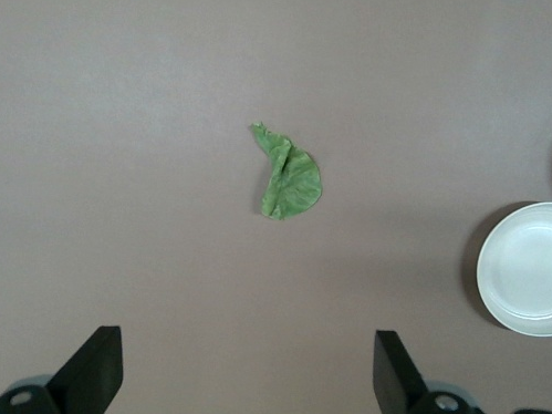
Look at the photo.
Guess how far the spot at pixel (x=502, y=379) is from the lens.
66.7 cm
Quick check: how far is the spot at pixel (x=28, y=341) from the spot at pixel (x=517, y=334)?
76.3 cm
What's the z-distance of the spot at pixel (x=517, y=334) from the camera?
65.6 cm
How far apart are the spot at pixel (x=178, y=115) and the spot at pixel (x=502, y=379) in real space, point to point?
63.6 cm
